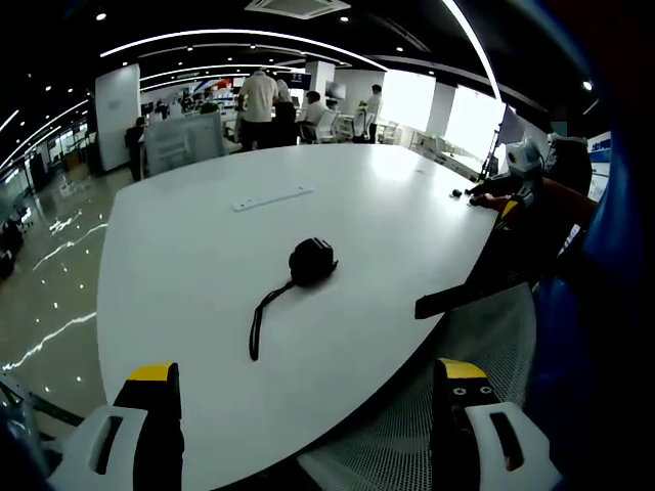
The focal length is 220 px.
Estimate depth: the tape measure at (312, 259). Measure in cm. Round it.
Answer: I'd estimate 39 centimeters.
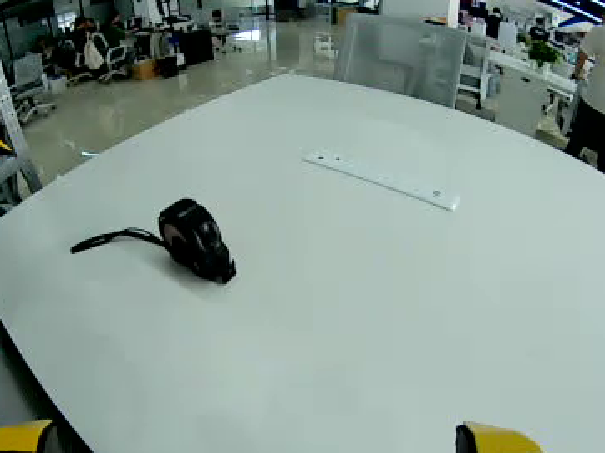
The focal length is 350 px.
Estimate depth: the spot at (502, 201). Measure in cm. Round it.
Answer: I'd estimate 60 centimeters.
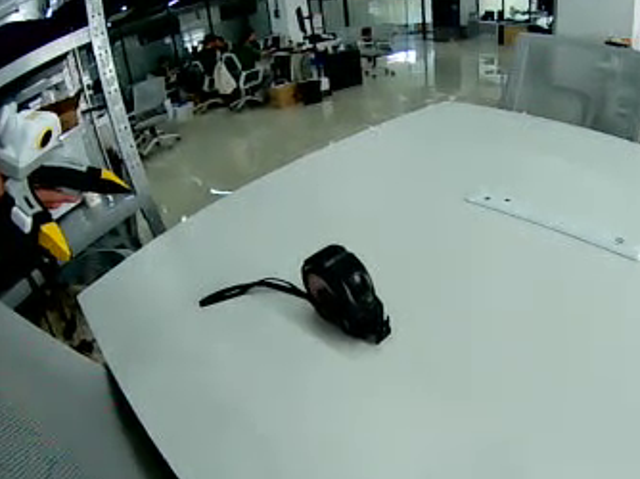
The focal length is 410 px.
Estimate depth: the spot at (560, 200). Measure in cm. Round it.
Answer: I'd estimate 60 centimeters.
